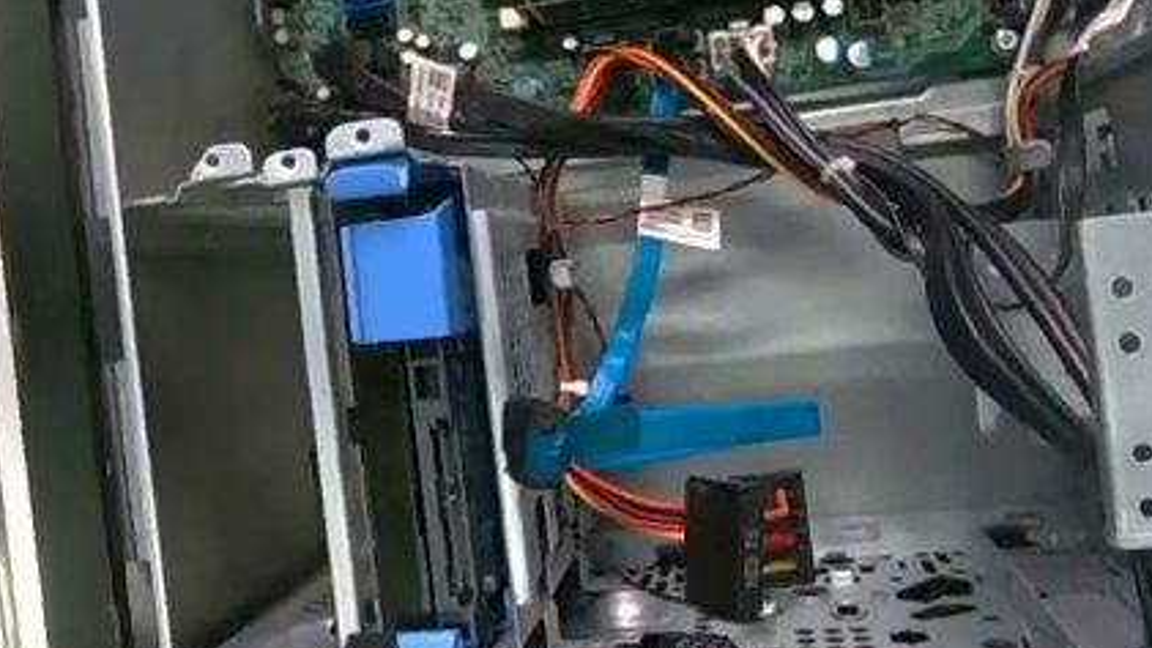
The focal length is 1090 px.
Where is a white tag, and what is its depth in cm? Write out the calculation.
Pixel: (690, 225)
Edge pixels: (638, 229), (718, 229)
Apparent size = 718 - 638 = 80 px
True size ≈ 2.4 cm
Depth = focal length × true size / apparent size = 1090 × 2.4 / 80 = 32.7 cm
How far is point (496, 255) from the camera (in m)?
0.250
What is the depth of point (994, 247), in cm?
26.5
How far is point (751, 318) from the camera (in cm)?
37.1
